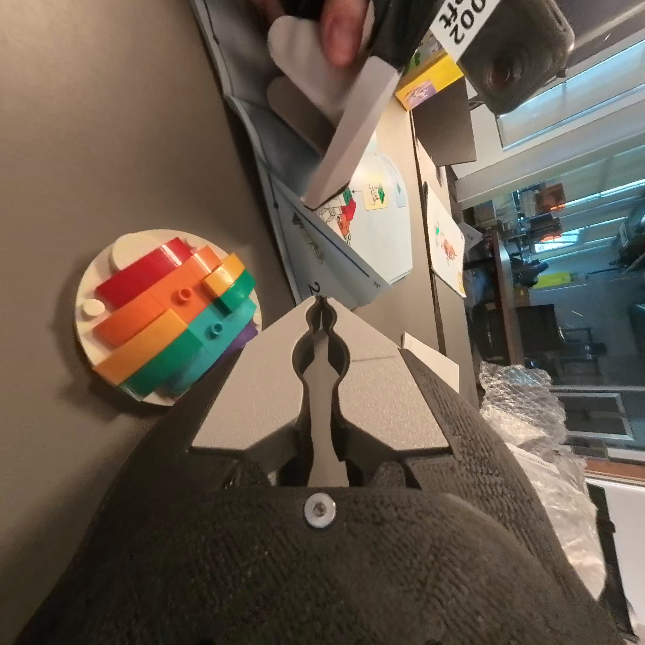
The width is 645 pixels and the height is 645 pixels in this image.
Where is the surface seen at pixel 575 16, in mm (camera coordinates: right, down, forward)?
(440, -532, 470)

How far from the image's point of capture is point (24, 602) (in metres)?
0.064

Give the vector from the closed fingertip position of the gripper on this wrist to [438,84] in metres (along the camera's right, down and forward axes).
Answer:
(0.142, -0.276, 0.177)

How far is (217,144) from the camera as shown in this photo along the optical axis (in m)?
0.124

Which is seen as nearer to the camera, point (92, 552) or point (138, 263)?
point (92, 552)

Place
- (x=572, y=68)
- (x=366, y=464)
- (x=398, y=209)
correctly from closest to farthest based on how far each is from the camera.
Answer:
(x=366, y=464), (x=398, y=209), (x=572, y=68)

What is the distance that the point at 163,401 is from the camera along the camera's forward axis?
0.089 metres

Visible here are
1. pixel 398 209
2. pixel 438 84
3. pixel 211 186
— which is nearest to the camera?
pixel 211 186

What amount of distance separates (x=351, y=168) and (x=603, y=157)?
5882 millimetres

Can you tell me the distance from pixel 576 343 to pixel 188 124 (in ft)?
21.025

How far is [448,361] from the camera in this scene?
346mm

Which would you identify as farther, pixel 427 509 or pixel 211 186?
pixel 211 186

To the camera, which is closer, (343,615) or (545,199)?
(343,615)

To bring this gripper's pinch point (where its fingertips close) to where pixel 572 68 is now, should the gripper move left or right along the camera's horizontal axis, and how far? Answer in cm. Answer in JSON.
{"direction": "right", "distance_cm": 298.7}

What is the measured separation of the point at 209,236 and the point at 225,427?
0.081 meters

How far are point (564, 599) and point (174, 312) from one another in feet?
0.351

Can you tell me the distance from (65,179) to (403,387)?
0.118 m

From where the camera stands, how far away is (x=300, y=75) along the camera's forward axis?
11.9cm

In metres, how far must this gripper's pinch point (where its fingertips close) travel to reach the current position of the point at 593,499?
2.494

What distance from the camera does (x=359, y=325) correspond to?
0.358 ft

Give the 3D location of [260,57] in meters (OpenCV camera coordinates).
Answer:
(-0.034, -0.147, 0.150)

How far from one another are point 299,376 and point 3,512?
0.270 feet

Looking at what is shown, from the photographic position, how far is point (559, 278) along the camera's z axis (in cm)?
497.8

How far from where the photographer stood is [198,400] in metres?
0.077

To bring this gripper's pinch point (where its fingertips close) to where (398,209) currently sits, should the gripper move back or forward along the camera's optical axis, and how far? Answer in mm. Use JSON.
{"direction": "forward", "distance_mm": 107}

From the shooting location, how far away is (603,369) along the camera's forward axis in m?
4.471

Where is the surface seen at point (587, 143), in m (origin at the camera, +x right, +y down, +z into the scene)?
(3.661, -2.469, 3.735)
